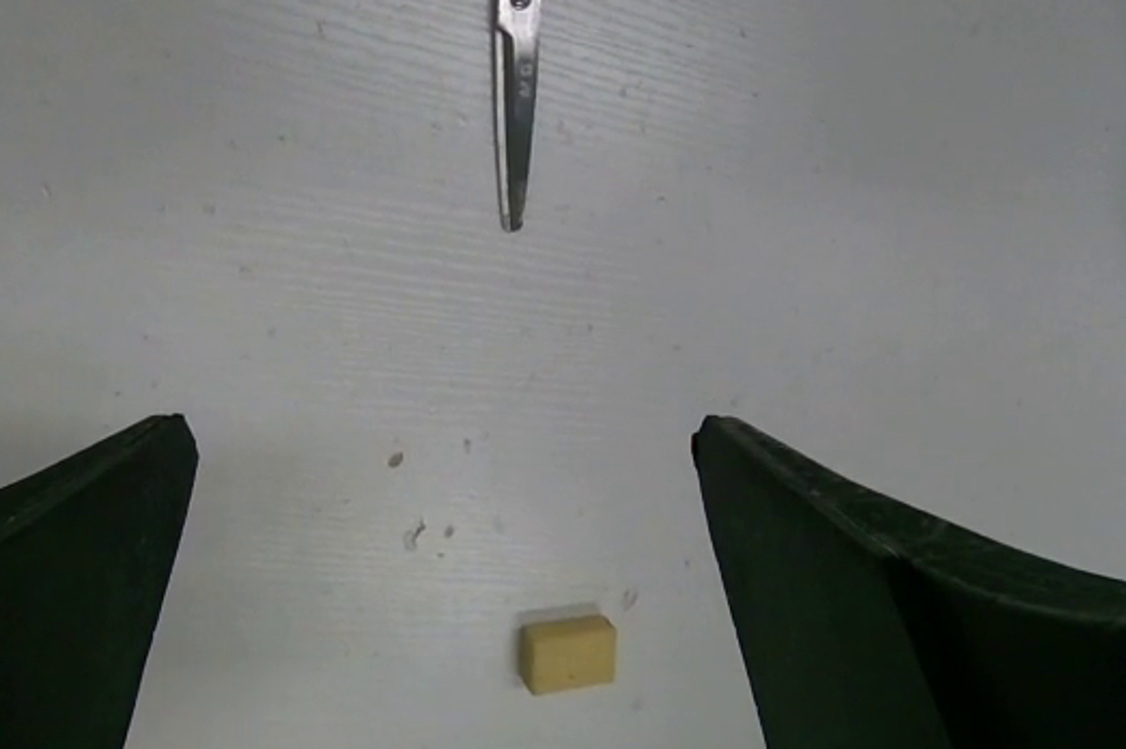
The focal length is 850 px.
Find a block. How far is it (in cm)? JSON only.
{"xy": [565, 653], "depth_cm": 29.9}
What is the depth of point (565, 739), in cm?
31.9
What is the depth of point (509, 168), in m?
0.271
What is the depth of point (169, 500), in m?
0.139
